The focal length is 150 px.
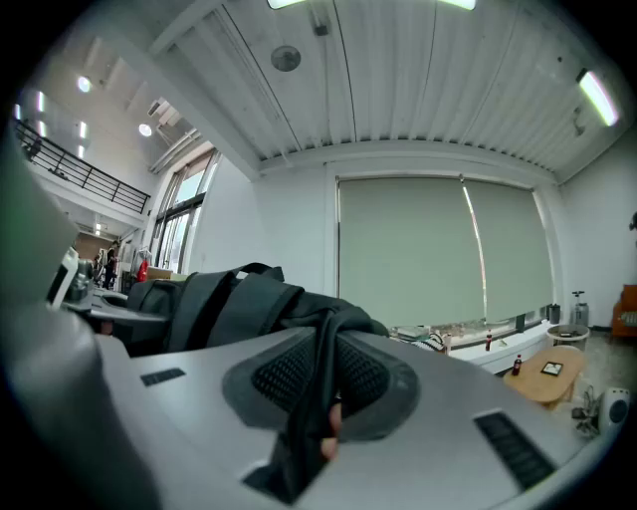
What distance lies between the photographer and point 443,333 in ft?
4.12

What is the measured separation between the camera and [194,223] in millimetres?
2750

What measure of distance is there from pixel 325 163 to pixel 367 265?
1.44m

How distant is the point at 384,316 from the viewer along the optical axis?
1488 mm

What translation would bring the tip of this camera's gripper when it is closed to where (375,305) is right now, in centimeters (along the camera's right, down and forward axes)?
(59.1, 49.2, 142.9)

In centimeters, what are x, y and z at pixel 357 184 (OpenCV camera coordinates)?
(47.9, -94.3, 187.1)

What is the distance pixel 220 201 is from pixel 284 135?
152.7cm

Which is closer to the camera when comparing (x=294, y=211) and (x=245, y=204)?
(x=294, y=211)

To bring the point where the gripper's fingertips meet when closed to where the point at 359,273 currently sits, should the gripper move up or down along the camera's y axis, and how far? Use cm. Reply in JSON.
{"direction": "down", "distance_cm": 15.2}

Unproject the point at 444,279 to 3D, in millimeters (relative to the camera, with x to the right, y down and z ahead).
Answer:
(1370, 271, 1398)

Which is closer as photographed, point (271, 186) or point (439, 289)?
point (439, 289)

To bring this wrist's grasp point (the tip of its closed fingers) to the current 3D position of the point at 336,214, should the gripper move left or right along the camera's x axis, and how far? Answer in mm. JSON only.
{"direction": "right", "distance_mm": 188}

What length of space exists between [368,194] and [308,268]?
1.21 meters

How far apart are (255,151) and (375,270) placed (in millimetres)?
2294

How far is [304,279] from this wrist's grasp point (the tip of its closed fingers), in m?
1.50

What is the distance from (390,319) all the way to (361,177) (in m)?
1.79

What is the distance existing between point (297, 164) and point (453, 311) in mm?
2655

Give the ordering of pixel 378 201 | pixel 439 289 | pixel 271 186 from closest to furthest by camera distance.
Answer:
1. pixel 439 289
2. pixel 378 201
3. pixel 271 186

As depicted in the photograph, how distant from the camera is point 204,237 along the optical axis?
2137 mm

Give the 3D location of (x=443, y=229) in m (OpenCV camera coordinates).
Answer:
(1.456, -0.307, 1.501)

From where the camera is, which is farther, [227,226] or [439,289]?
[227,226]

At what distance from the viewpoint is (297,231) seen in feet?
5.64

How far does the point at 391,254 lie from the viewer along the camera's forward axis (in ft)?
5.26

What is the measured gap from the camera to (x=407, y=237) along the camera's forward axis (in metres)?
1.59

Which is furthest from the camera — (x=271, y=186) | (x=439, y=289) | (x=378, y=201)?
(x=271, y=186)

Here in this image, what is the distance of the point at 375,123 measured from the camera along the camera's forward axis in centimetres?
138.6

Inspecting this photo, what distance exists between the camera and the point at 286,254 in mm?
1692
